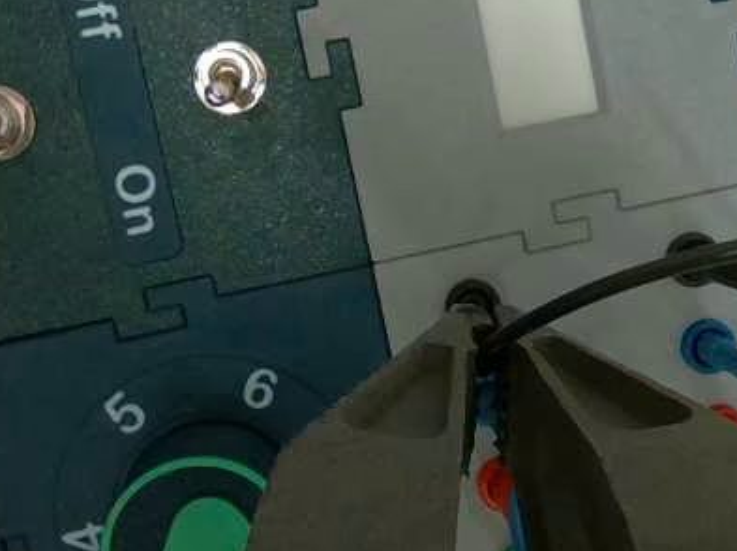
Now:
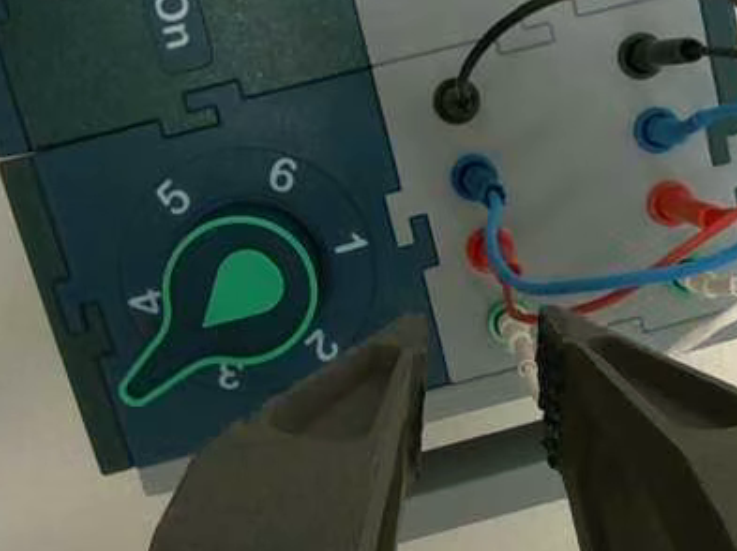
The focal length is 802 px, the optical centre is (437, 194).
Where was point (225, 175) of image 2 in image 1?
[190, 387]
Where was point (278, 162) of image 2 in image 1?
[255, 373]
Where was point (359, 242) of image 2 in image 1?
hidden
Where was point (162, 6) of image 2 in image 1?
[123, 185]
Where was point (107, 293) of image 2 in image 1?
[37, 526]
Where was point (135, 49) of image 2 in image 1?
[89, 234]
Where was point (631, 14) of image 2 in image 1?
[683, 209]
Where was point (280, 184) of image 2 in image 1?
[256, 399]
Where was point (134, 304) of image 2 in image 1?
[69, 540]
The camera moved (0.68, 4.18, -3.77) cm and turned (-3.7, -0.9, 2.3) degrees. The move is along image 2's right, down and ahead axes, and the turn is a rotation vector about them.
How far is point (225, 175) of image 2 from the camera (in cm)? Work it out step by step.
Match in image 1: (190, 387)
Lens distortion: small
Corrected for the turn = (190, 387) rotated by (3.7, 0.9, -2.3) degrees = (214, 342)
Disparity in y = 342 − 175 = 167 px
Pixels from centre = 342 − 194 = 148 px
Depth = (focal length × move down − pixels from centre × move ahead) ÷ disparity = (802 × 4.18 − 148 × (-3.77)) ÷ 167 = (3352.36 − (-557.96)) ÷ 167 = 3910.32 ÷ 167 = 23.4 cm
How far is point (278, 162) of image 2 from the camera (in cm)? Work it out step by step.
Match in image 1: (255, 373)
Lens distortion: small
Corrected for the turn = (255, 373) rotated by (3.7, 0.9, -2.3) degrees = (277, 326)
Disparity in y = 326 − 162 = 164 px
Pixels from centre = 326 − 194 = 132 px
Depth = (focal length × move down − pixels from centre × move ahead) ÷ disparity = (802 × 4.18 − 132 × (-3.77)) ÷ 164 = (3352.36 − (-497.64)) ÷ 164 = 3850 ÷ 164 = 23.5 cm
